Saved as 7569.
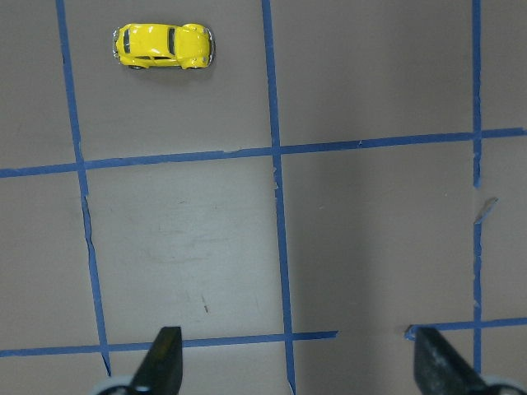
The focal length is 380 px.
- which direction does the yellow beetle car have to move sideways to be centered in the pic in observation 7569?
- right
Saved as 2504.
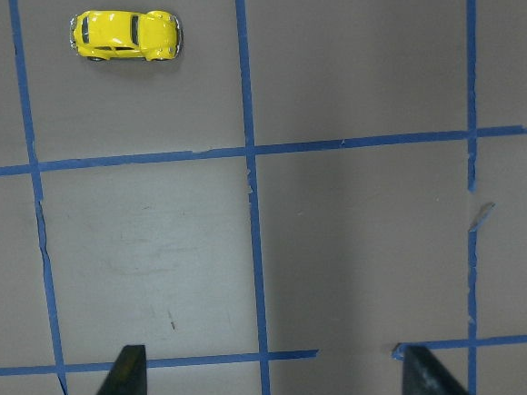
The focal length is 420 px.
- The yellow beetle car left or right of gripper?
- left
